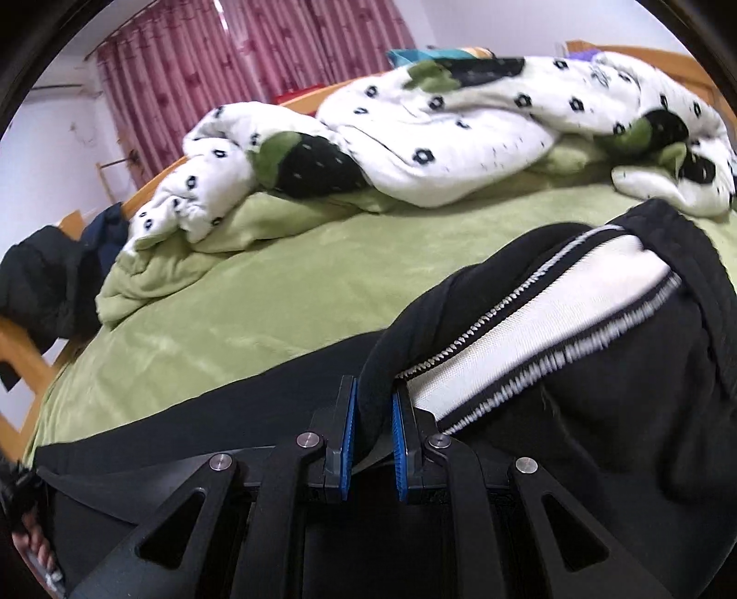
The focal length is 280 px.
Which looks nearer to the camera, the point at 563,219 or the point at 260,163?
the point at 563,219

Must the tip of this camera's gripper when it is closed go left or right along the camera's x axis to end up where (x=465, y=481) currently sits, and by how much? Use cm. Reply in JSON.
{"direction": "right", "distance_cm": 2.1}

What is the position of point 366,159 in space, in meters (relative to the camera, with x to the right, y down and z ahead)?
(-0.011, -0.207, 0.345)

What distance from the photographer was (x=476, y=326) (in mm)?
100

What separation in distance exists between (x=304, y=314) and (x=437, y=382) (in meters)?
0.18

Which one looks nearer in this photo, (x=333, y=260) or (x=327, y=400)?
(x=327, y=400)

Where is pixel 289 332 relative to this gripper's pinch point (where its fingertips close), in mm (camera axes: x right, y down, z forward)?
(-76, -19, 113)

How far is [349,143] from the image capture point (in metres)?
0.36

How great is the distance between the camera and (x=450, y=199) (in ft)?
1.10

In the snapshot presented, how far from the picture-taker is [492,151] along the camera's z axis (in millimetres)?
299

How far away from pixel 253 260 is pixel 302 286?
6.31 inches

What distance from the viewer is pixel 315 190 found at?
1.272 feet

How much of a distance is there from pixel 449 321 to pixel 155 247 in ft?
1.86

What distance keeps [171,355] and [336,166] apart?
33.4cm

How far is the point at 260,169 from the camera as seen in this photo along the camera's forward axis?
38.8 cm

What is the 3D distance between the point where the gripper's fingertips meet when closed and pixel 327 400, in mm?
51

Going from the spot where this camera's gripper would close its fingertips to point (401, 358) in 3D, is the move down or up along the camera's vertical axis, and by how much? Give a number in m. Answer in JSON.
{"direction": "up", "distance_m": 0.019}

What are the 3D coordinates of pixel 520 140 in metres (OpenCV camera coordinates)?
(0.197, -0.233, 0.294)

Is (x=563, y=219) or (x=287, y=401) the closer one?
(x=287, y=401)

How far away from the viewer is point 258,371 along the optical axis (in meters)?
0.21

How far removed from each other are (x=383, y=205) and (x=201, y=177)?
0.30m

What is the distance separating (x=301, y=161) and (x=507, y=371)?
0.40 meters

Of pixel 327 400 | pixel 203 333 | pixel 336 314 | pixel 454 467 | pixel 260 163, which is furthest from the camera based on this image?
pixel 260 163

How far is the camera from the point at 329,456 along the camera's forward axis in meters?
0.07

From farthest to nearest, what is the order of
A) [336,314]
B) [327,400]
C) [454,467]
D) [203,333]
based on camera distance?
1. [203,333]
2. [336,314]
3. [327,400]
4. [454,467]

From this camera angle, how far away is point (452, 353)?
10.2 cm

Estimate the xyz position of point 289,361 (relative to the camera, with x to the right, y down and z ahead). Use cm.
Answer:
(-6.3, 3.5, 20.0)
